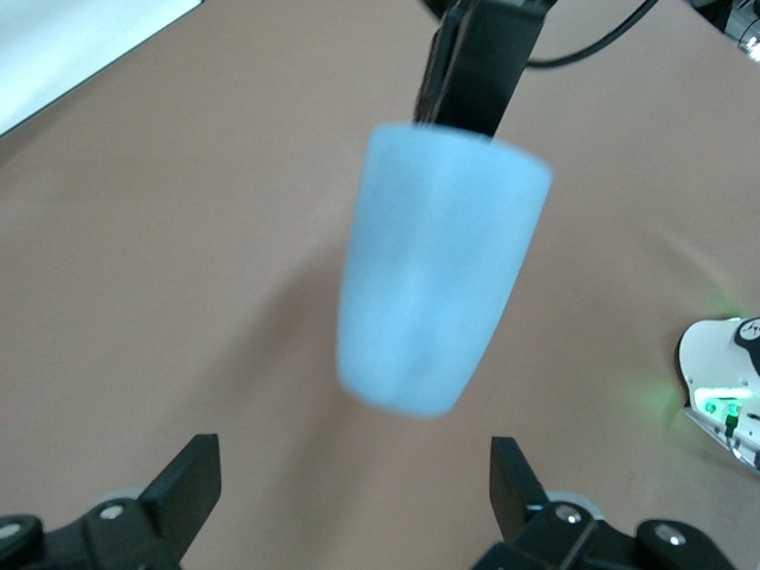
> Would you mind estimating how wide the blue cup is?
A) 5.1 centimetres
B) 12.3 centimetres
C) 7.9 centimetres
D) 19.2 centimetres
C
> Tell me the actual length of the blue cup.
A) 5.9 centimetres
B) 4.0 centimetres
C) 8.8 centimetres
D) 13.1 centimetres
D
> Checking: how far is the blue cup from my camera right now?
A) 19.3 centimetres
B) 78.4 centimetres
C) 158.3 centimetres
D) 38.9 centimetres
A
